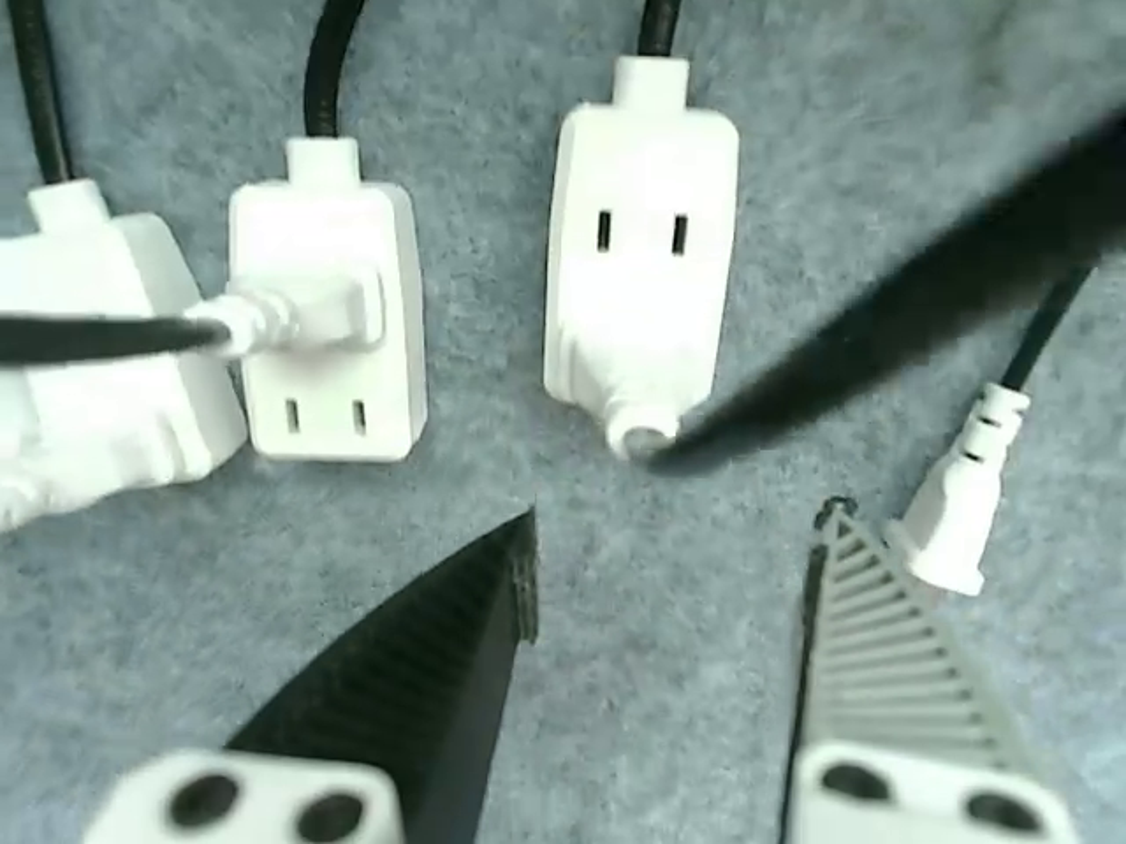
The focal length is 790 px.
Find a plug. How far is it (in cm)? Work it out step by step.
Location: (646, 166)
Opposite edges: (550, 251), (729, 262)
Span in pixels = √((729 − 550)² + (262 − 251)²) = 179 px
True span ≈ 2.9 cm
Distance = focal length × true span / span in pixels = 790 × 2.9 / 179 = 12.8 cm
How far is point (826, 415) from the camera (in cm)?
15.5
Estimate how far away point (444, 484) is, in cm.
16.9
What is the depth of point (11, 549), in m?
0.182
